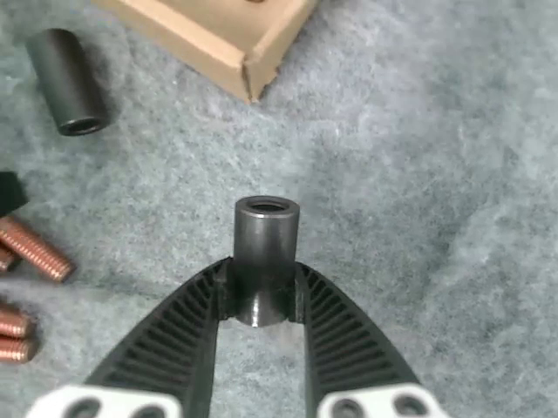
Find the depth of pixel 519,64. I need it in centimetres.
15.0 cm or so.
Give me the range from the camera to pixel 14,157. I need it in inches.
6.1 in from the camera.
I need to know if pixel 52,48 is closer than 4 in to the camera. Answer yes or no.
no
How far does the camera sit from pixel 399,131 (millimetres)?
Somewhere near 151 mm.
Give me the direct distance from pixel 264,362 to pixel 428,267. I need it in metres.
Straight line: 0.073 m.
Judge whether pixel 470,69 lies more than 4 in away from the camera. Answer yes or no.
yes
